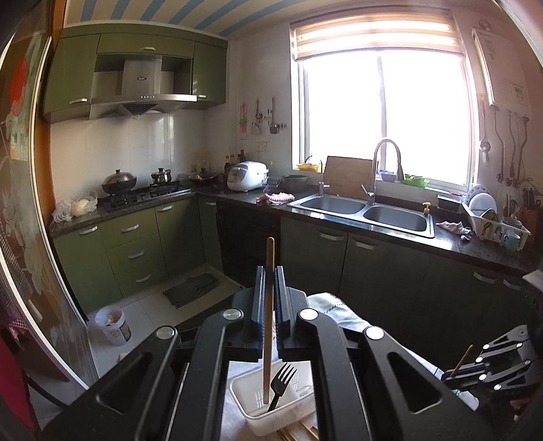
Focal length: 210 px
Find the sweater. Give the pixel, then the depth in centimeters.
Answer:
I can't spot any sweater.
